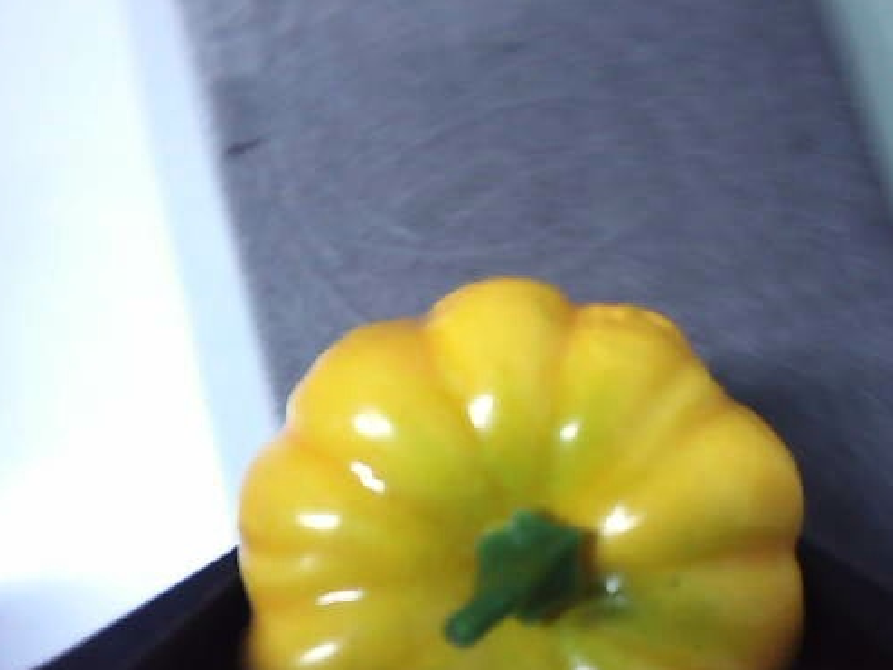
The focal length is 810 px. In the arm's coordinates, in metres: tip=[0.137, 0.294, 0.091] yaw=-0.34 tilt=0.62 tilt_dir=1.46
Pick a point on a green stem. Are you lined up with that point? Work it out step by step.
Green stem: at (519, 573)
Going straight down, the gripper lands at: (523, 562)
Offset right in the picture ≈ 0.005 m
Offset up in the picture ≈ 0.000 m
Picture right, in the arm's axes = (cos(yaw), sin(yaw)) = (cos(-0.34), sin(-0.34)) = (0.943, -0.333)
Picture up, in the arm's axes = (-sin(yaw), cos(yaw)) = (0.333, 0.943)
Move = offset right · picture right + offset up · picture up = 0.005 · (0.943, -0.333) + 0.000 · (0.333, 0.943) = (0.005, -0.002) m
Target = tip + move = (0.137, 0.294) + (0.005, -0.002) = (0.142, 0.292) m
Length of the move = √(0.005² + (-0.002)²) = 0.005 m
Lined up (within 0.02 m)? 0.005 < 0.02, so yes
